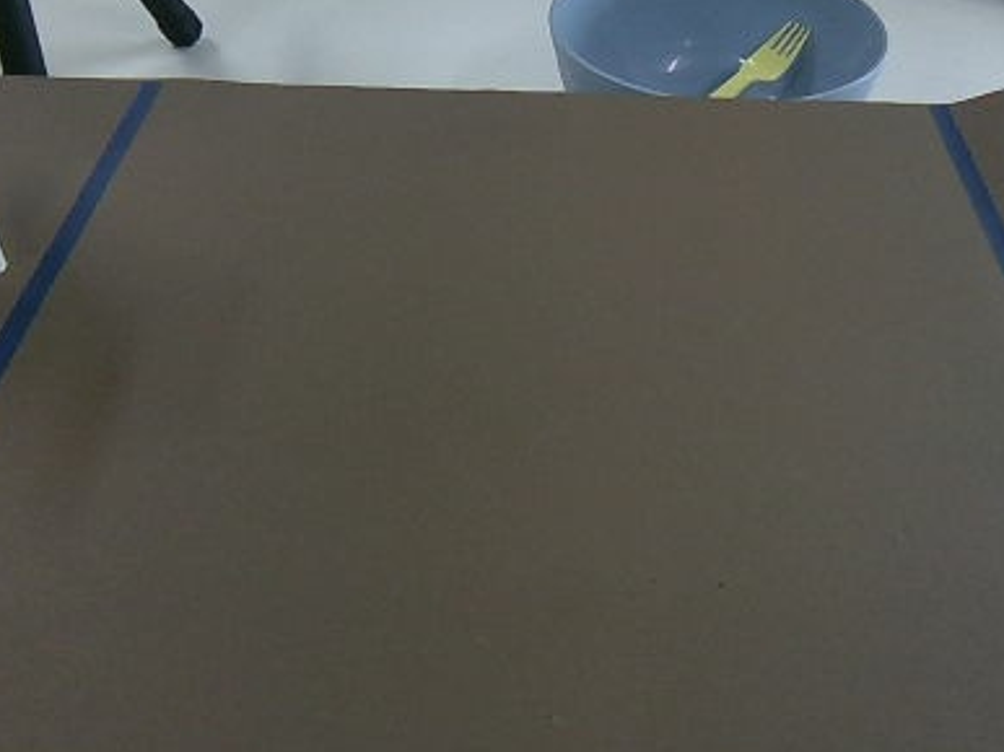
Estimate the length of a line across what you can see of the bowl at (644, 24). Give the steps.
Physical size: about 19.4 cm
Opposite edges: (548, 20), (883, 30)
Size in pixels = sqrt((883 - 548)^2 + (30 - 20)^2) = 335 px
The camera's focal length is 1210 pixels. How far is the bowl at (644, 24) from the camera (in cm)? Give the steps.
Depth = focal length * physical size / size in pixels = 1210 * 19.4 / 335 = 70.1 cm
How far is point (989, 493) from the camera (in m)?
0.42
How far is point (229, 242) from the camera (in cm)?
50.2
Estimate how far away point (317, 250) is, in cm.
50.2
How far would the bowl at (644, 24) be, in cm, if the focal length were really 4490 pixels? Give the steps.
Depth = focal length * physical size / size in pixels = 4490 * 19.4 / 335 = 260.0 cm
